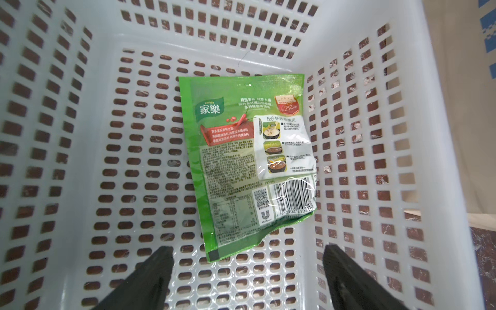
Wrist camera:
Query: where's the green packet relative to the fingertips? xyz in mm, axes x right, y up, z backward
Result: [6, 41, -59]
